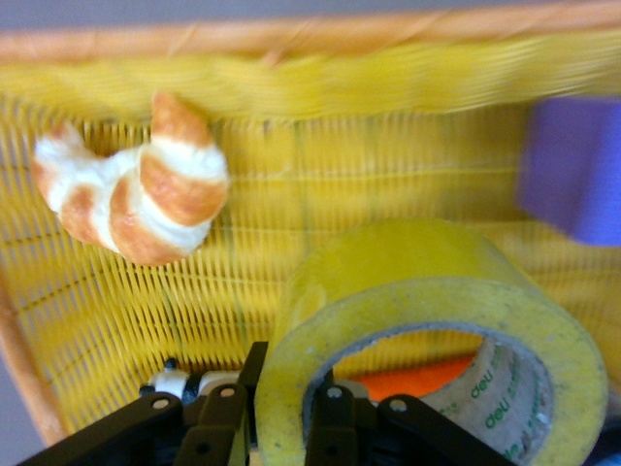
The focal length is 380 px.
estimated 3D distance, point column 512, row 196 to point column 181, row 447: 21.3 centimetres
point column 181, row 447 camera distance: 8.7 centimetres
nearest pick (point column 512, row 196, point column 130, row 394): point column 512, row 196
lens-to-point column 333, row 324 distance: 11.1 centimetres
